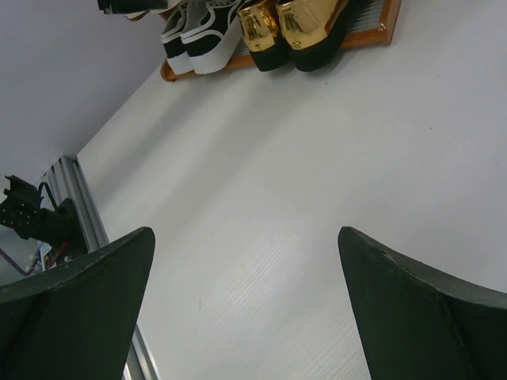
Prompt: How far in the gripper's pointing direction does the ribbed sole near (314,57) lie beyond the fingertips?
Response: Approximately 0.360 m.

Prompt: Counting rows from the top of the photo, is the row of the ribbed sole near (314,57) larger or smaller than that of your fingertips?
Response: The row number is smaller for the ribbed sole near (314,57).

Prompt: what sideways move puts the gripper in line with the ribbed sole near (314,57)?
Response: Maybe 0.093 m right.

